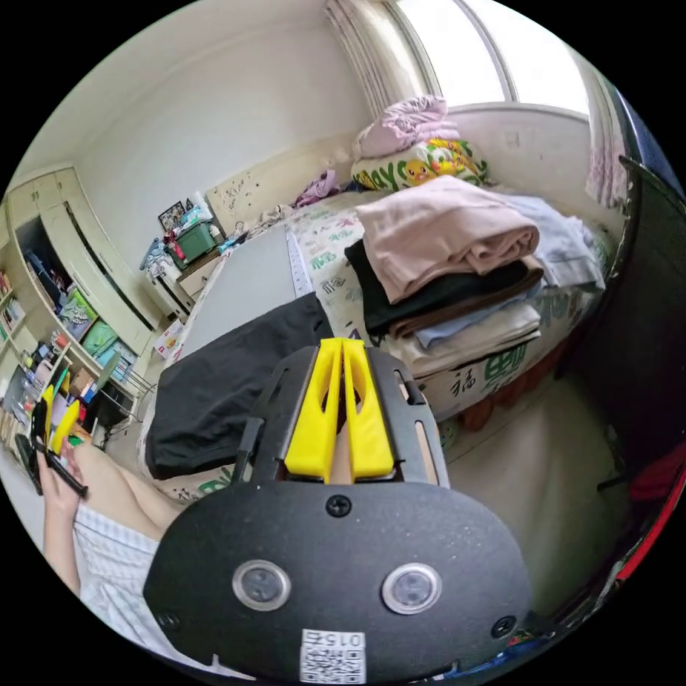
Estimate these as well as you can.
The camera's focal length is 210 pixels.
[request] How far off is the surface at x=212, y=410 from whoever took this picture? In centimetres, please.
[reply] Approximately 33.3 centimetres
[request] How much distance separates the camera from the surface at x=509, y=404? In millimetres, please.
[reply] Approximately 606 millimetres
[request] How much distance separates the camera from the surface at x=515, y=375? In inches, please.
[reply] Approximately 16.4 inches
